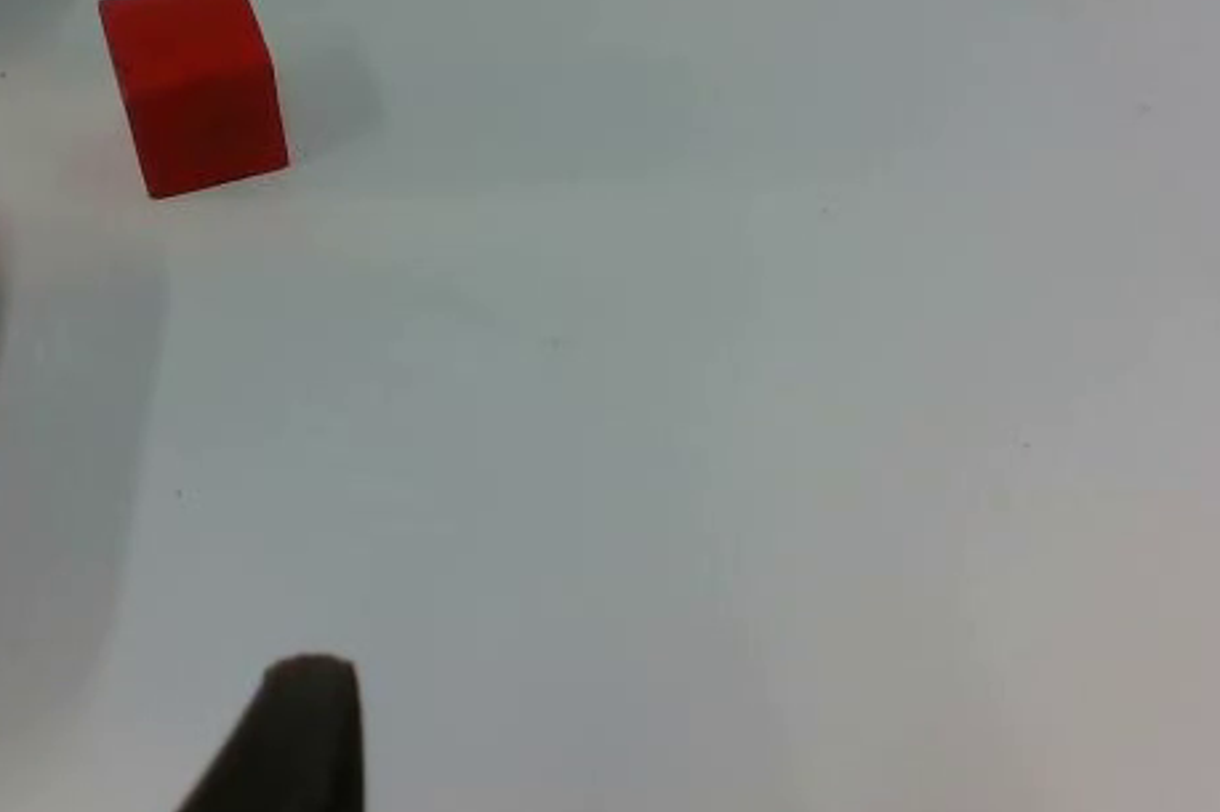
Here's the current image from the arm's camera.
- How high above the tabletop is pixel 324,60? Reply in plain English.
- Pixel 324,60 is 0.0 centimeters above the tabletop.
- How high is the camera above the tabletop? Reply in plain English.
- The camera is 38.7 centimeters above the tabletop.
